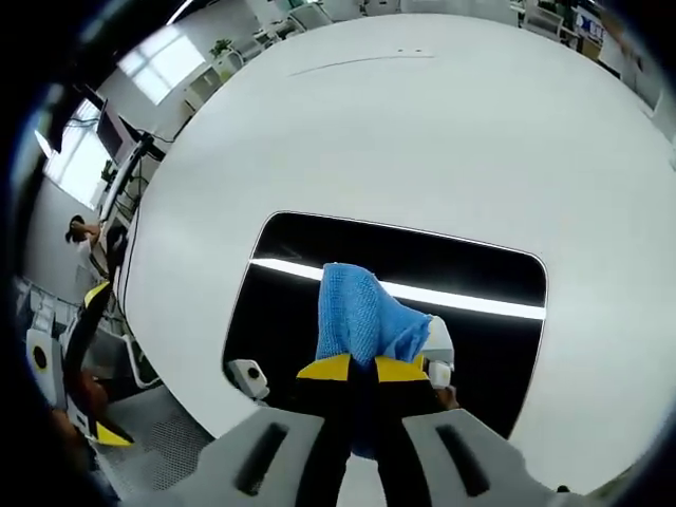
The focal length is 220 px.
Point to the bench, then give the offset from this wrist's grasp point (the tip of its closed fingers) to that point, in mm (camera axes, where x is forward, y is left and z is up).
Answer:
[423, 137], offset (52, -58, 167)

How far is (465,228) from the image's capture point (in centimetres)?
14.1

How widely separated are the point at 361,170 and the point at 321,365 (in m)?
0.157

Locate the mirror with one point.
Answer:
(317, 285)

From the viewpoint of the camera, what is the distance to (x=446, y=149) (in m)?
0.168

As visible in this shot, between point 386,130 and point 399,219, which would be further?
point 386,130

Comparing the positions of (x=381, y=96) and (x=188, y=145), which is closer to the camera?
(x=381, y=96)

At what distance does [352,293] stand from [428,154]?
0.139m

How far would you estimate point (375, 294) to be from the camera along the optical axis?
0.115m

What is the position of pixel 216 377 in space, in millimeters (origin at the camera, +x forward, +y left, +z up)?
(158, 125, -113)

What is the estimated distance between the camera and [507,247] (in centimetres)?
12.4

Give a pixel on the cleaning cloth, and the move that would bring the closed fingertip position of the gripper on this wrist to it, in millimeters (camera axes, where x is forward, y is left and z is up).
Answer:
(358, 318), offset (-18, 7, 24)

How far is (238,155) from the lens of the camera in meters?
0.261

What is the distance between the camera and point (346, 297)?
11.6cm

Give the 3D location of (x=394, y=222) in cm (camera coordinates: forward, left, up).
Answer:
(15.8, -3.2, 2.5)

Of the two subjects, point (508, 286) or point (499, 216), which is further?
point (499, 216)

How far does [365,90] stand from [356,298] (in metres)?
0.272

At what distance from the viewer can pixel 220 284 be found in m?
0.189

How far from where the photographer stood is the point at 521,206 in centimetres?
13.2

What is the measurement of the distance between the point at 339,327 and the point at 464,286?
3.11 inches
